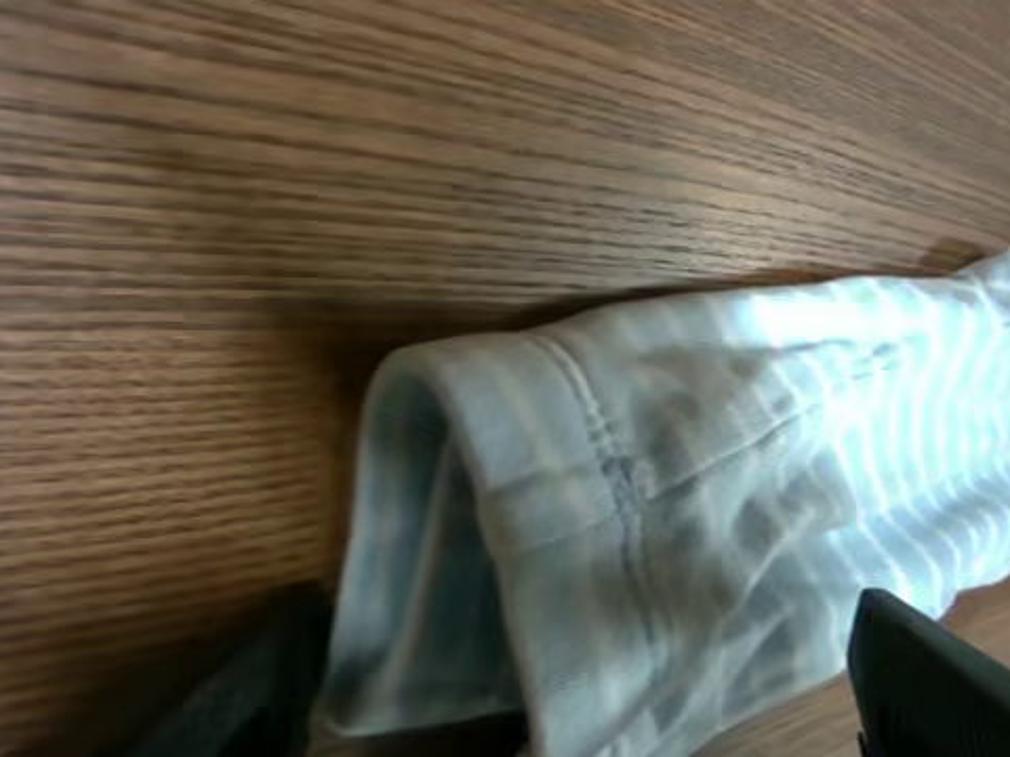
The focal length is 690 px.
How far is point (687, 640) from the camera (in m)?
0.110
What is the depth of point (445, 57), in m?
0.091
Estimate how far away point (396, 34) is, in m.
0.087
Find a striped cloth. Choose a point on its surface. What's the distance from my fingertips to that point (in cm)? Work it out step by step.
Where the fingertips would meet: at (582, 621), depth ≈ 9.5 cm
Striped cloth: at (668, 465), depth ≈ 10.8 cm
Forward = object depth - fingertip depth = 10.8 - 9.5 = 1.3 cm
Right of the fingertips ≈ 1.3 cm
Down from the fingertips ≈ -2.0 cm
Distance = √(forward² + right² + down²) = √(1.3² + 1.3² + (-2.0)²) = 2.7 cm
